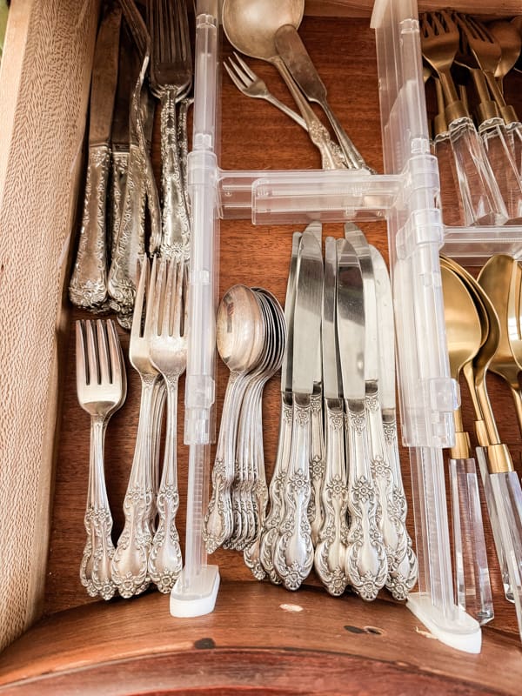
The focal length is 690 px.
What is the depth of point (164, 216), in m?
0.443
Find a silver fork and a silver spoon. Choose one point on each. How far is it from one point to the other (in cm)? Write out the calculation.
Silver fork: pixel (143, 459), depth: about 39.8 cm
Silver spoon: pixel (239, 364), depth: about 40.8 cm
Gap across the image: about 7.8 cm
Depth gap = 40.8 - 39.8 = 1.0 cm
Distance = sqrt(gap across the image^2 + depth gap^2) = sqrt(7.8^2 + 1.0^2) = 7.9 cm
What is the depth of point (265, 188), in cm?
43.6
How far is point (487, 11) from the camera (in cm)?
52.6
